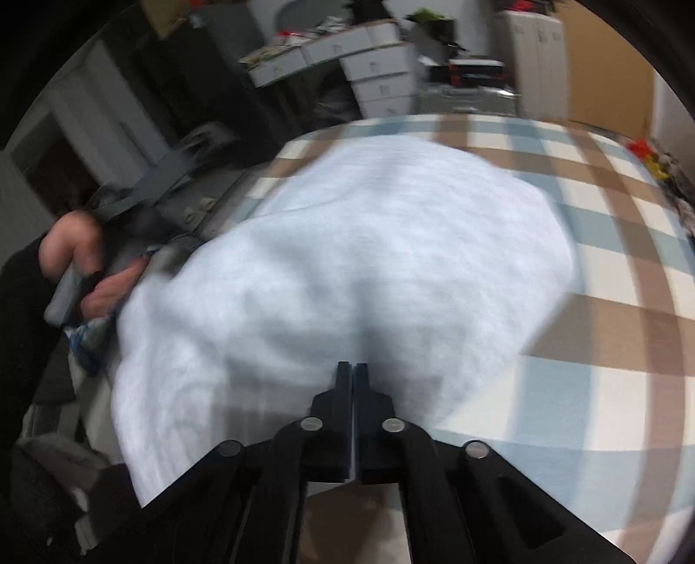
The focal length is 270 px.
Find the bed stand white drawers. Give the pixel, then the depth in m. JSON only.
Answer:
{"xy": [373, 73], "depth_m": 1.072}

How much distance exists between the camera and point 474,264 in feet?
0.429

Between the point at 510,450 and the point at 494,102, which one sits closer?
the point at 510,450

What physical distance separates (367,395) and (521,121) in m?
0.507

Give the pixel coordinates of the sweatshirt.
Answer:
[369, 260]

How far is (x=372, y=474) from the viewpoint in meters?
0.062

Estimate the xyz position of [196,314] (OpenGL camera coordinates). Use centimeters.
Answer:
(-9.0, -0.9, -13.4)

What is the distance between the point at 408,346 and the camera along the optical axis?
124 millimetres

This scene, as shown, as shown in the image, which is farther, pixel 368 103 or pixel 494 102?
pixel 368 103

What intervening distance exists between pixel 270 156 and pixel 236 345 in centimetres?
207.5

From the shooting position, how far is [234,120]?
5.087 ft

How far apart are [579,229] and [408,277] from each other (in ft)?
0.674

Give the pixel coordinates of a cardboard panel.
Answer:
[607,65]

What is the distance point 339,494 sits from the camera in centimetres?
13.5

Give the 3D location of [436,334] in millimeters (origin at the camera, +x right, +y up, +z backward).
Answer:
(39, -17, -124)

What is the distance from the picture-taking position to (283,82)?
137.4 cm

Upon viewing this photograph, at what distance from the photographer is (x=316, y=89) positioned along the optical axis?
1.433 m

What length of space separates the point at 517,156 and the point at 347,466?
0.376 metres

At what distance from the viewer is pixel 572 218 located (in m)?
0.192

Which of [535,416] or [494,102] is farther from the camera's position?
[494,102]
